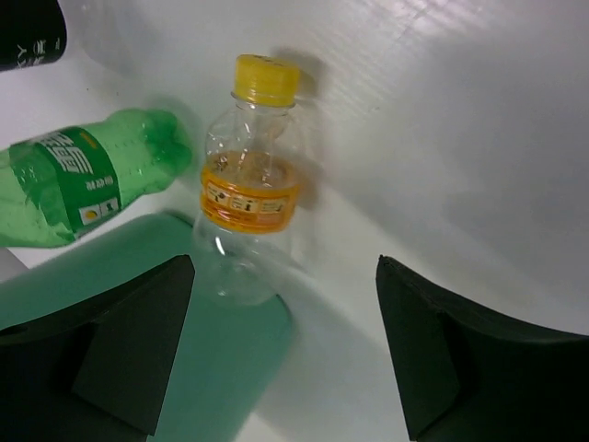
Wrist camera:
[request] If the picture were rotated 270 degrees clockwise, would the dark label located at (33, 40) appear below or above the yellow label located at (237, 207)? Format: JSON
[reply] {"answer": "below"}
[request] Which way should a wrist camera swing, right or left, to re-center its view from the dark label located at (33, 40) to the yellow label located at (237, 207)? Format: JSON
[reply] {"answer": "right"}
